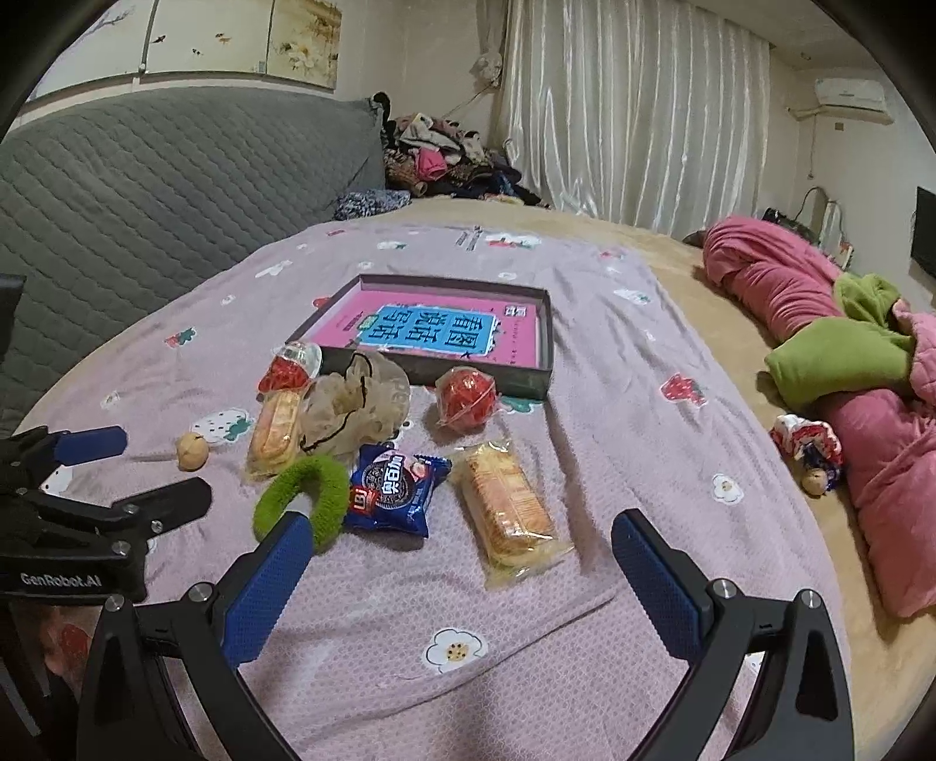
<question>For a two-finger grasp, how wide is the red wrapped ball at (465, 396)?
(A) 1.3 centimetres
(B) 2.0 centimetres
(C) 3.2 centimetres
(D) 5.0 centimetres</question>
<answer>D</answer>
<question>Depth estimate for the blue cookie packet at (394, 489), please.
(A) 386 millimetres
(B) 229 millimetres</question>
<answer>B</answer>
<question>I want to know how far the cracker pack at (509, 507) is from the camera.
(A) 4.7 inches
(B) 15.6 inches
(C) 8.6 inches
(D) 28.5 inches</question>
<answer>C</answer>
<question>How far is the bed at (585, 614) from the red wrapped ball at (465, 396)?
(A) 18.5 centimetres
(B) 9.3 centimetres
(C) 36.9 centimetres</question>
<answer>A</answer>
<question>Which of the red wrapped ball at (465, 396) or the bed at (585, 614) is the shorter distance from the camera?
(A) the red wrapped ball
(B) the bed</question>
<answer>B</answer>
